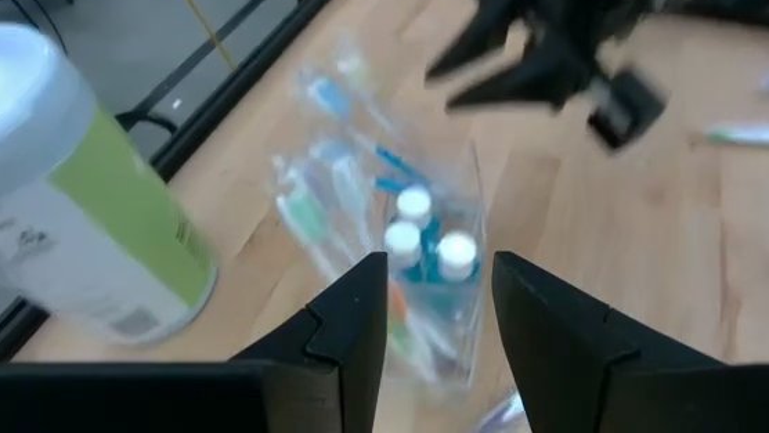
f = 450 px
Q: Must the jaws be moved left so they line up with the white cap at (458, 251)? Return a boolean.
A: False
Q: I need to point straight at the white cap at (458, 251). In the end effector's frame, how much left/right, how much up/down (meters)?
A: Right 0.026 m and down 0.071 m.
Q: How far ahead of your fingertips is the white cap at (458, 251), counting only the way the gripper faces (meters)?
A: 0.142 m.
